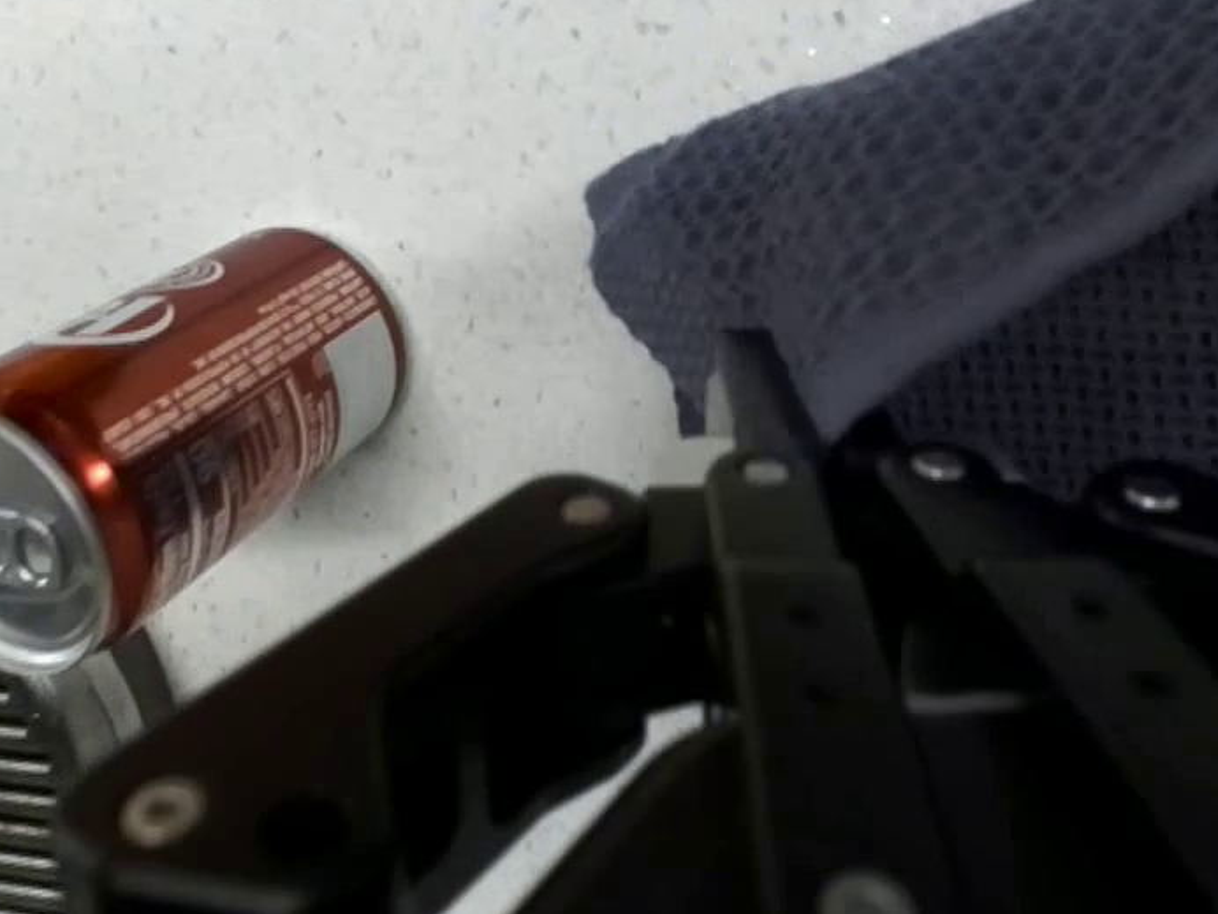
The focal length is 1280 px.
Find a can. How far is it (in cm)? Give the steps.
Position in the image: (168, 434)
Edges: (72, 322), (215, 561)
Apparent size = √((215 - 72)² + (561 - 322)²) = 279 px
True size ≈ 5.2 cm
Depth = focal length × true size / apparent size = 1280 × 5.2 / 279 = 23.9 cm
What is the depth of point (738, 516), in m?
0.114
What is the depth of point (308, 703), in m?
0.093
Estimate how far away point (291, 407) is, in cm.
26.0
